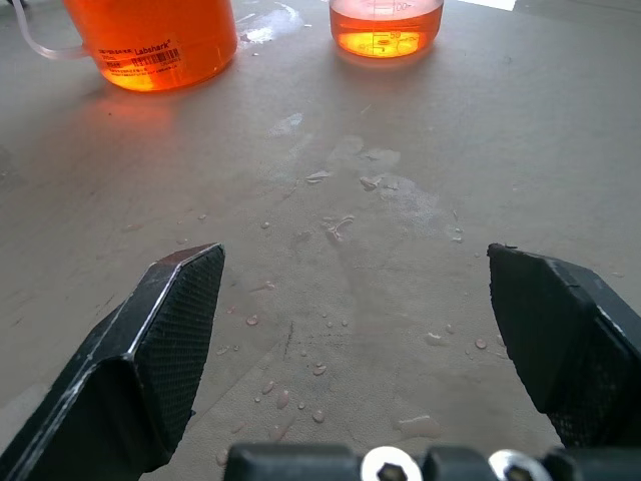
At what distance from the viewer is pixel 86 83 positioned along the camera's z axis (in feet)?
0.847

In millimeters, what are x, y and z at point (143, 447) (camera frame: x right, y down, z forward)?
(-28, 34, 65)

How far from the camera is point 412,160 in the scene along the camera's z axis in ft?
0.594

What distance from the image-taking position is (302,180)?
178mm

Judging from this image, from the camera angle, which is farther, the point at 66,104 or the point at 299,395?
the point at 66,104

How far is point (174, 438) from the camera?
69mm

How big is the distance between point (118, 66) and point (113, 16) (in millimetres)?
30

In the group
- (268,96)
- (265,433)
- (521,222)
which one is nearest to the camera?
(265,433)

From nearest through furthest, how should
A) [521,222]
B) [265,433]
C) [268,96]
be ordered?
[265,433] → [521,222] → [268,96]

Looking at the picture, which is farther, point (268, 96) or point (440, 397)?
point (268, 96)

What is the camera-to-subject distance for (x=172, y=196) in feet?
0.578

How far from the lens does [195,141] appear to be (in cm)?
20.6

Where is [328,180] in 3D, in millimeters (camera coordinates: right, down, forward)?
(7, -27, 177)

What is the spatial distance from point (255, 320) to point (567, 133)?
0.544 feet

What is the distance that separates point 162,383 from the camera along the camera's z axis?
6.6 cm

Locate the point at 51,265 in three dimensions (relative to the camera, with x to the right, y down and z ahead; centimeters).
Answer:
(-10.1, 1.0, 15.2)

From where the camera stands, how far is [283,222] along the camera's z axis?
16.2 cm

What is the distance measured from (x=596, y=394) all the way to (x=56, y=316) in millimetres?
154

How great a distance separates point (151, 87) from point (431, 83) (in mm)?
165

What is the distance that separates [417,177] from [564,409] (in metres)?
0.119

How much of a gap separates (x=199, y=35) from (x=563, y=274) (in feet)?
0.734

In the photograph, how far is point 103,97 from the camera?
24.5cm
